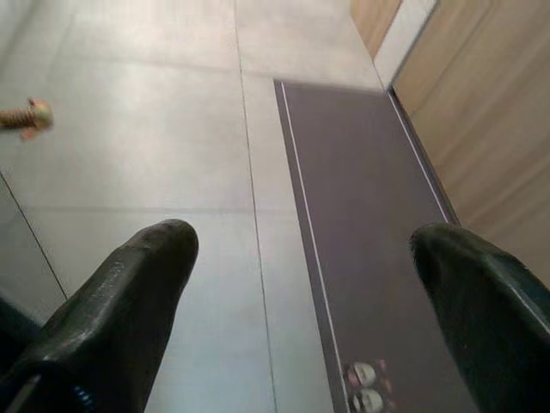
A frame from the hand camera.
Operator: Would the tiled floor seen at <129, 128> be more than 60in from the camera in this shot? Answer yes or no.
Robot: no
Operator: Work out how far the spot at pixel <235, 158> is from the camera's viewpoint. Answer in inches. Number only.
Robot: 40.2
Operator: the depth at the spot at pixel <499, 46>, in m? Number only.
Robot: 0.919
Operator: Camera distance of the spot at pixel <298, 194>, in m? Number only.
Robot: 1.005
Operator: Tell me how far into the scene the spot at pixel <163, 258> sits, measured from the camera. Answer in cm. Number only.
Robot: 8.1
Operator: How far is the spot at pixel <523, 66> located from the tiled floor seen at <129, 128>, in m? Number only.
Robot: 1.055
